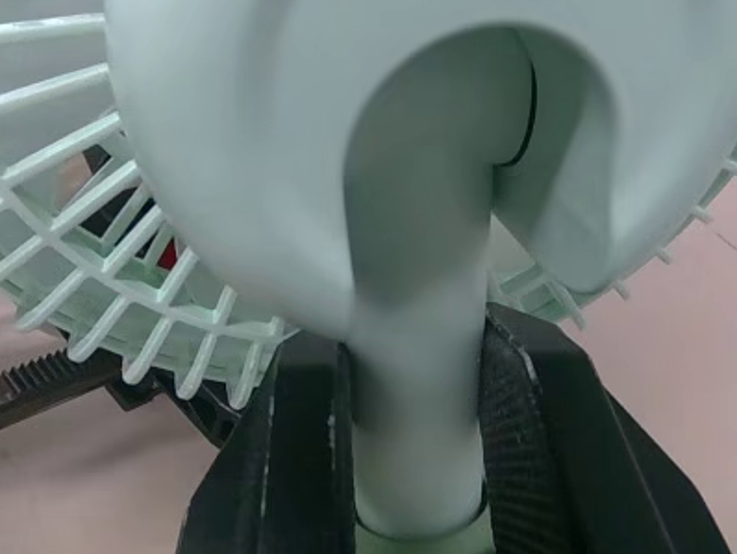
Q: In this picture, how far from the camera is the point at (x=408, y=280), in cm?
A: About 7.5 cm from the camera.
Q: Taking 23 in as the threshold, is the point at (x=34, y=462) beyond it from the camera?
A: No.
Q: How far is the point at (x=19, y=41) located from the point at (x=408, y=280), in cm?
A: My estimate is 5.0 cm.
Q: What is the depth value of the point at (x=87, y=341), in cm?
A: Somewhere near 9.4 cm.
